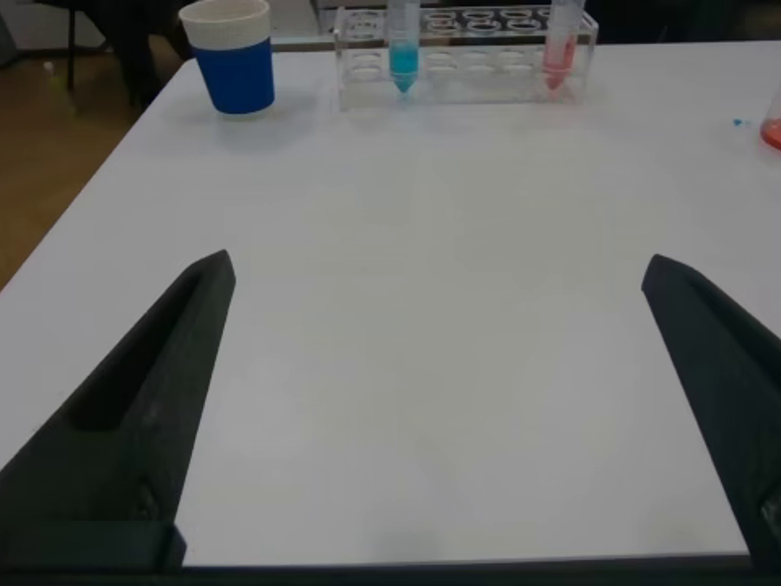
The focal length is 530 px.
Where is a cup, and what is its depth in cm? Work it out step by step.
Location: (231, 83)
Edges: (196, 58), (271, 54)
Apparent size = √((271 - 196)² + (58 - 54)²) = 75 px
Actual size ≈ 6.4 cm
Distance from the camera = focal length × actual size / apparent size = 530 × 6.4 / 75 = 45.2 cm
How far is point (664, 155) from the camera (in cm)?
43.6
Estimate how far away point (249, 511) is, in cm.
22.8
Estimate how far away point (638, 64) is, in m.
0.579
